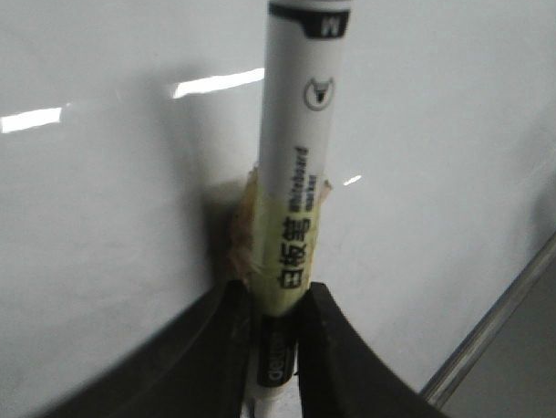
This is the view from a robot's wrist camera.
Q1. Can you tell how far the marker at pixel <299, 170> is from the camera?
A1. 8.4 centimetres

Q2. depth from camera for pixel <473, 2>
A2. 20.4 centimetres

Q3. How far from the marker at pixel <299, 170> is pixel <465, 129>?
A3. 17.2 centimetres

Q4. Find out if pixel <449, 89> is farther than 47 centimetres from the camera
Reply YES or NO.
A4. NO

